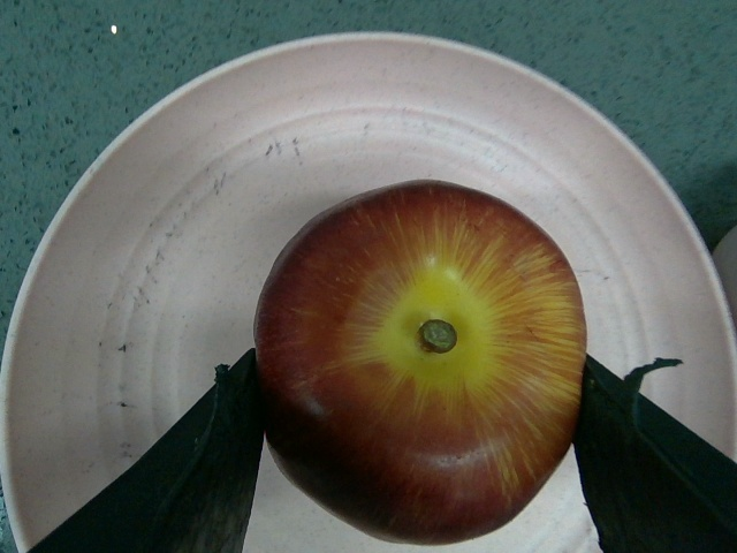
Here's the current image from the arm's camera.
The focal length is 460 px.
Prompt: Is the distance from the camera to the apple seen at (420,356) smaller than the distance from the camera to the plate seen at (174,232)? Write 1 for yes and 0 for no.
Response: 1

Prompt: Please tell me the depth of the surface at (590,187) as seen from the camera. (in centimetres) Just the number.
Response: 17

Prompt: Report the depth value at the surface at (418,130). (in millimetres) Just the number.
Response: 170

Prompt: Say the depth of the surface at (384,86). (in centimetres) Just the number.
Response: 16

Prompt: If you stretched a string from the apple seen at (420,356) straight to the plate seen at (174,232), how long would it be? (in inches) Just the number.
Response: 4

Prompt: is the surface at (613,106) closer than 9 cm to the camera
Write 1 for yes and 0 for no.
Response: 0

